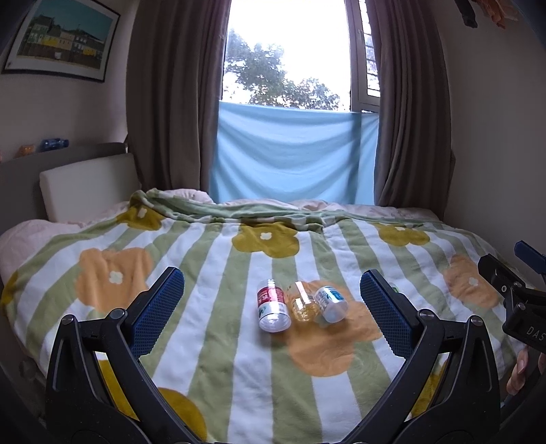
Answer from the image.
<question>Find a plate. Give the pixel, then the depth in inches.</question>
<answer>Not in frame</answer>
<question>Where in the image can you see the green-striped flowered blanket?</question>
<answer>(212,266)</answer>
